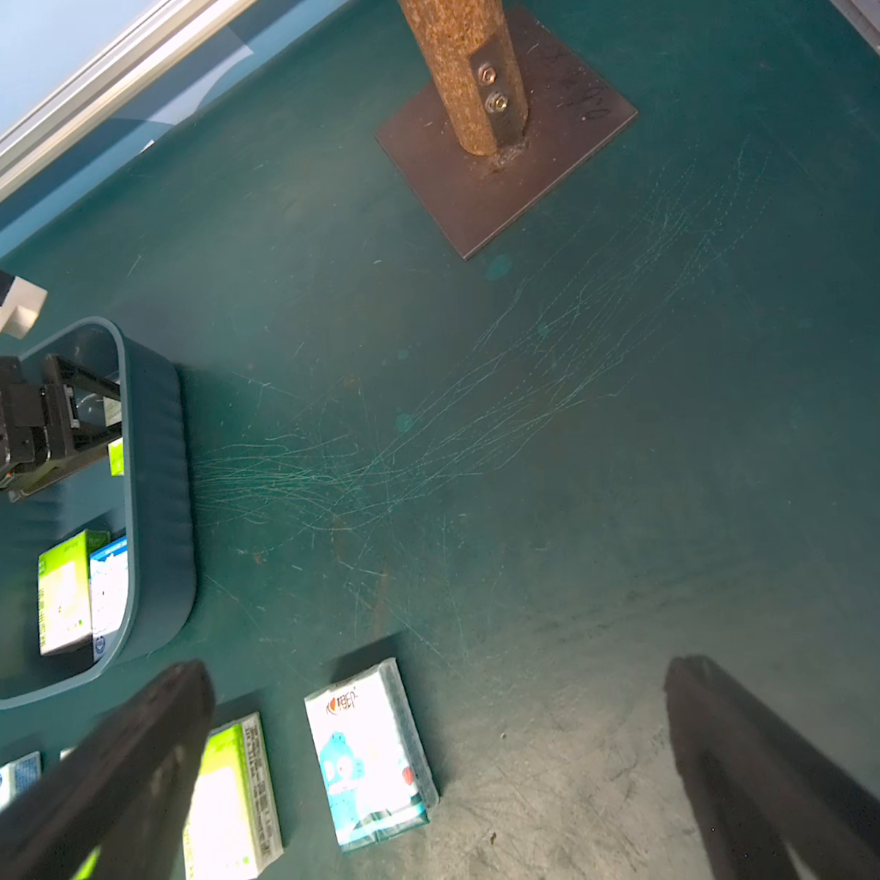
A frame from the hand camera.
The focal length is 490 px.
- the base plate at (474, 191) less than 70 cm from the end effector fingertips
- yes
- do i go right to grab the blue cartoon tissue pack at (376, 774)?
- no
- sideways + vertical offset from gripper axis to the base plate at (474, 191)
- right 1.3 in, then up 2.6 in
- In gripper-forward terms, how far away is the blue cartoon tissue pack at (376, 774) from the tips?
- about 3.8 in
